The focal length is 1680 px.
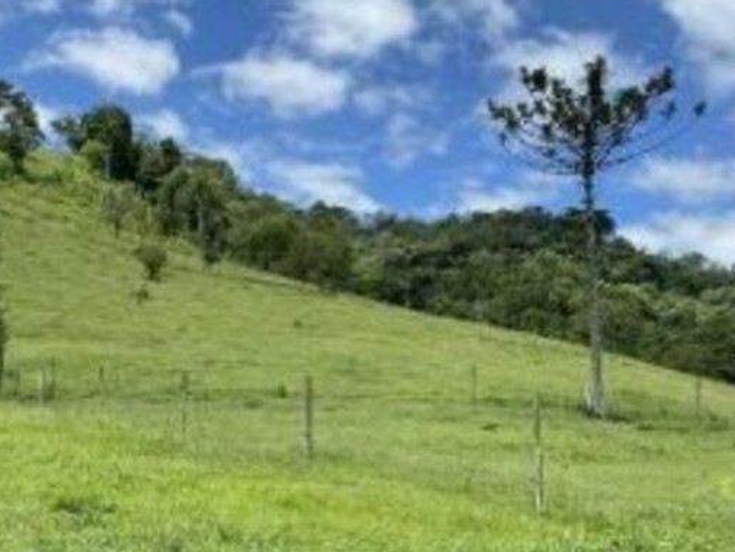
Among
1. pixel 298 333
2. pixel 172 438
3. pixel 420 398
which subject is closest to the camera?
pixel 172 438

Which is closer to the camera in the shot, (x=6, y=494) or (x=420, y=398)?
(x=6, y=494)

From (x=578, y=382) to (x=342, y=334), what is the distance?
33.5 feet

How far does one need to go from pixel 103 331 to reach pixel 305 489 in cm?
3395

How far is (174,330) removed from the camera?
53408mm

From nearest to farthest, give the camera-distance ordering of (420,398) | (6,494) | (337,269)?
(6,494) < (420,398) < (337,269)

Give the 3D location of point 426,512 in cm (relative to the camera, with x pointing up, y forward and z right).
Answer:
(-255, 1818, 64)

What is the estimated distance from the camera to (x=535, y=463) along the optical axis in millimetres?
28085

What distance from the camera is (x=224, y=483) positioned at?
62.8 feet

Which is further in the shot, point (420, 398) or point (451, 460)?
point (420, 398)

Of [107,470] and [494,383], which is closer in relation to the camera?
[107,470]

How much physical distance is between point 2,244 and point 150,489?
4829 cm

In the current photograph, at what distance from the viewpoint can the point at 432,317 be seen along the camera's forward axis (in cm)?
6723

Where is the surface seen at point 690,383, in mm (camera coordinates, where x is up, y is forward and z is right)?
(-3483, 54584, 10462)

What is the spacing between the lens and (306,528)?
16079 mm

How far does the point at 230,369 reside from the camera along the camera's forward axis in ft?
148

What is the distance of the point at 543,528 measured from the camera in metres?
17.3

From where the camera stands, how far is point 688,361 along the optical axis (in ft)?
222

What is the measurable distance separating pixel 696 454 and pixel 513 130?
12170 millimetres

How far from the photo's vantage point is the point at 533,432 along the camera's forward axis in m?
33.5

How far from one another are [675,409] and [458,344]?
14.9 meters

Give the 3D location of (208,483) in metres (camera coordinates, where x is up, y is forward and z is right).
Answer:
(-2.36, 19.12, -1.81)

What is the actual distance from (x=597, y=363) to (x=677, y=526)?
74.5 ft
